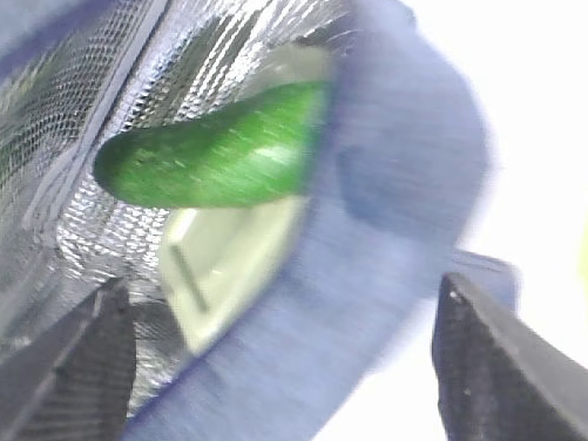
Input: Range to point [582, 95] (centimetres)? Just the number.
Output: 23.1
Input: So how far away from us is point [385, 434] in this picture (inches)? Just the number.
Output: 10.6
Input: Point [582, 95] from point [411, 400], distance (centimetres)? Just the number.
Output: 14.8
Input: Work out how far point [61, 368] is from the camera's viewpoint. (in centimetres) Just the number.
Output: 8.5
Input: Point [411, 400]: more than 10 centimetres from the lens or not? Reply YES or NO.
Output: YES
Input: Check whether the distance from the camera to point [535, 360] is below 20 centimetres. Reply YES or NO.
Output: YES
